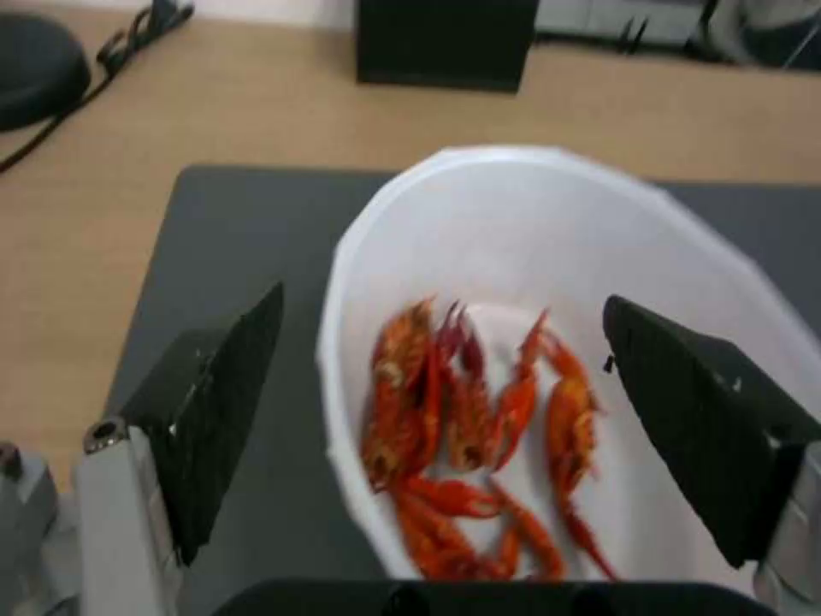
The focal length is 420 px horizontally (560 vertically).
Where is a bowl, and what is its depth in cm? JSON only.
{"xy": [511, 232], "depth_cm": 27.2}
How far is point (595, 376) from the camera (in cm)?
27.2
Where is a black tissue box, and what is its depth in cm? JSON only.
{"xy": [454, 44], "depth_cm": 46.7}
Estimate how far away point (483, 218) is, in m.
0.266
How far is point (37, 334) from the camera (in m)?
0.267
